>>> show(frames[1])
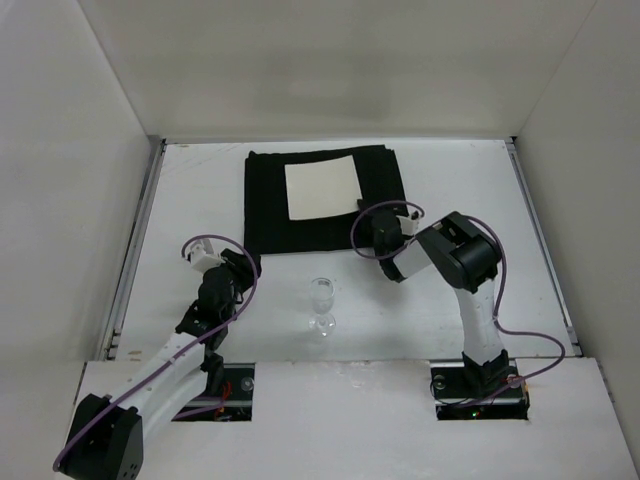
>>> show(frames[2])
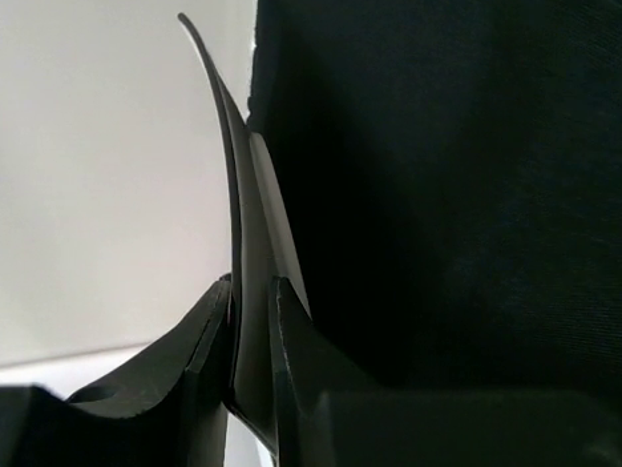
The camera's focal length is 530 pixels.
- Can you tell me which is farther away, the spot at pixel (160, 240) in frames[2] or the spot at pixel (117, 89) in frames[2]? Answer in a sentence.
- It would be the spot at pixel (160, 240) in frames[2].
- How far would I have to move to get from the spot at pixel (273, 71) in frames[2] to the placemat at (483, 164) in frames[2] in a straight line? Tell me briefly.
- Best guess: 18 cm.
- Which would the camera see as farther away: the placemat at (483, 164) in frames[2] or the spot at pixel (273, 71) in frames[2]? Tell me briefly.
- The spot at pixel (273, 71) in frames[2].
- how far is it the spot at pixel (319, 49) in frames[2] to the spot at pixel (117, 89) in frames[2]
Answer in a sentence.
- My estimate is 27 cm.
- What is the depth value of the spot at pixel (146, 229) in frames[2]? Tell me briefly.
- Maybe 58 cm.
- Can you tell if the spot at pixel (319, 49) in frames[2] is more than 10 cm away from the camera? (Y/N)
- Y
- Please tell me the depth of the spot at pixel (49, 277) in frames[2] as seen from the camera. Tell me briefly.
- Depth: 60 cm.
